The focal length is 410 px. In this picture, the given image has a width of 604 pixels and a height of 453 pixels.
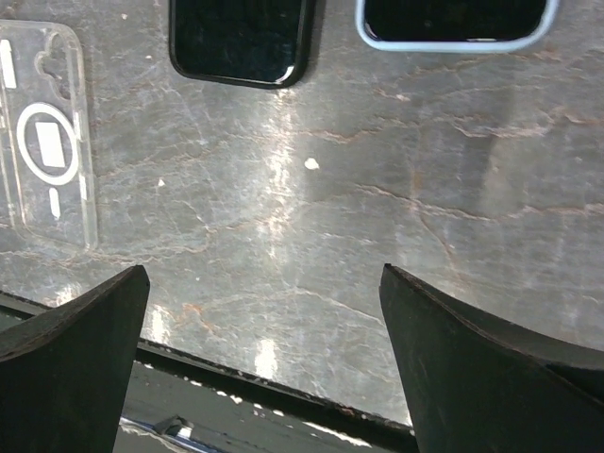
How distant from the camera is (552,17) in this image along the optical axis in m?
0.163

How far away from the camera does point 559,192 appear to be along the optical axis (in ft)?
0.627

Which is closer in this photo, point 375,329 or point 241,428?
point 375,329

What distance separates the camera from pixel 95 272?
11.45 inches

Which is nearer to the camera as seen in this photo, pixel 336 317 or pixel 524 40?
pixel 524 40

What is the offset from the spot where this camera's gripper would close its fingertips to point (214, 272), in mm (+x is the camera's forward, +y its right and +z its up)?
(110, -42, -12)

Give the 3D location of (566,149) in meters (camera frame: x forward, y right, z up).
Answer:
(0.185, 0.114, 0.033)

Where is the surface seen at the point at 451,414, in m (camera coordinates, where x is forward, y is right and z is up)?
(0.096, 0.034, -0.044)

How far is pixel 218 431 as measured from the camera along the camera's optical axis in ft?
0.994

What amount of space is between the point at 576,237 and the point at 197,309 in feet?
0.712

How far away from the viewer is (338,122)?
208mm

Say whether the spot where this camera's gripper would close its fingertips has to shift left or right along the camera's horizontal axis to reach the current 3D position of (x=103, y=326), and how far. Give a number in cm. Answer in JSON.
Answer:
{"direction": "left", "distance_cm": 3.9}

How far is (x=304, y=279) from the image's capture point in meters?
0.242

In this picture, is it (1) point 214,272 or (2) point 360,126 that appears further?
(1) point 214,272

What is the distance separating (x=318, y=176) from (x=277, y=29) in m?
0.075

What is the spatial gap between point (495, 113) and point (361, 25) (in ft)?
0.235

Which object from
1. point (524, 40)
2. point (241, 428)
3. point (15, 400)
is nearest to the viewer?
point (15, 400)

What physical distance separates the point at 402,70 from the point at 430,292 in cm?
11.9

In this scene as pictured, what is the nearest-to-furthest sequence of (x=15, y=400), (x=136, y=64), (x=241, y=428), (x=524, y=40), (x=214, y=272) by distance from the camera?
(x=15, y=400) < (x=524, y=40) < (x=136, y=64) < (x=214, y=272) < (x=241, y=428)

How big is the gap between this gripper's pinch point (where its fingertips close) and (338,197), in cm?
8.6

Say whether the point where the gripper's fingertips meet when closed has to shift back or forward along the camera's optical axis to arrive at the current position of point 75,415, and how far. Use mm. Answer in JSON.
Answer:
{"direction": "back", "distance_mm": 59}

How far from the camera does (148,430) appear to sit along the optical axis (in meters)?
0.319

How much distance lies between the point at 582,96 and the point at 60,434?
0.217 m

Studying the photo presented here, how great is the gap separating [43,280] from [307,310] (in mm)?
221

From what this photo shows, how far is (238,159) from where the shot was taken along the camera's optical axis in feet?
0.754

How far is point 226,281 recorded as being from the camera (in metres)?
0.259

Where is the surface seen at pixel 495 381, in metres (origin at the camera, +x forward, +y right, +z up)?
(0.078, 0.036, -0.029)
